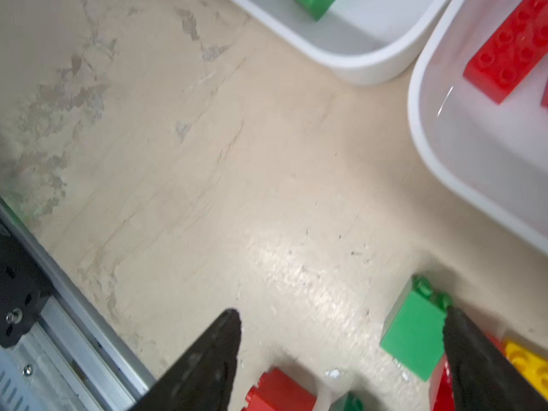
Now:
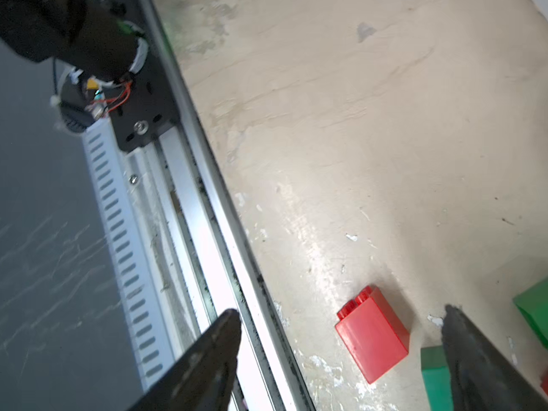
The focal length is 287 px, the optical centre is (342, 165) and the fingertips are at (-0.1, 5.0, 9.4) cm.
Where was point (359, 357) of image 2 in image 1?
out of view
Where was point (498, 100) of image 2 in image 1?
[310, 145]
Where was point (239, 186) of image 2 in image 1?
[128, 328]
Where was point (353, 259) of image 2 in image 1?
[247, 350]
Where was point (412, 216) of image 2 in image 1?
[281, 286]
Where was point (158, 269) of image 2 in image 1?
out of view
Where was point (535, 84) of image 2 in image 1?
[333, 118]
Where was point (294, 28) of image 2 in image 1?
[121, 153]
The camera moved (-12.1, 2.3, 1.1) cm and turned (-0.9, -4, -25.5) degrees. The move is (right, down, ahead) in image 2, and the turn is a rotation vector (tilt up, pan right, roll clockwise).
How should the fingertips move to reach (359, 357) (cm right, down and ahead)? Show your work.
Same point in image 1: out of view, so can't triangulate
Estimated depth ≈ 18.5 cm
Right of the camera ≈ 1.1 cm
Down from the camera ≈ 11.6 cm
Offset = (right, down, depth) - fingertips = (1.1, 11.6, 18.5) - (-0.1, 5.0, 9.4) = (1.2, 6.6, 9.1) cm
Would closing now pinch that exact spot? no
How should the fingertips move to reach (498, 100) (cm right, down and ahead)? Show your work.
Same point in image 1: (310, 145)
Lens distortion: small
With the camera's turn undone = (310, 145) rotated by (0.9, 4, 25.5) degrees = (342, 133)
Shift in x = 342 - 498 = -156 px
Pixels from centre = 342 - 342 = 0 px
Depth = (focal length × move right - pixels from centre × move ahead) / shift = (287 × (-12.1) - 0 × 1.1) / (-156) = (-3472.7 - 0) / (-156) = -3472.7 / (-156) = 22.3 cm
Right of the camera ≈ 12.2 cm
Down from the camera ≈ -4.7 cm
Offset = (right, down, depth) - fingertips = (12.2, -4.7, 22.3) - (-0.1, 5.0, 9.4) = (12.3, -9.7, 12.9) cm
Would closing now pinch that exact spot? no
